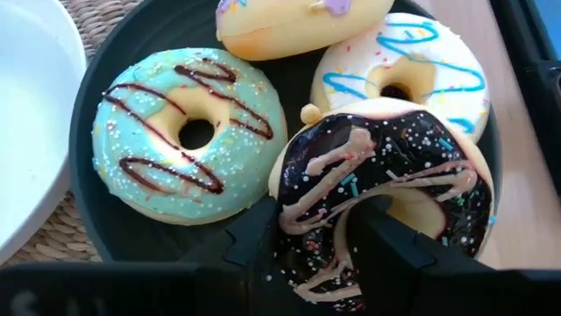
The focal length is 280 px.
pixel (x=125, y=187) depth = 10.2cm
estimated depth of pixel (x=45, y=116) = 13.1cm
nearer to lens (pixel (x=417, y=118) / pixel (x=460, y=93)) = pixel (x=417, y=118)
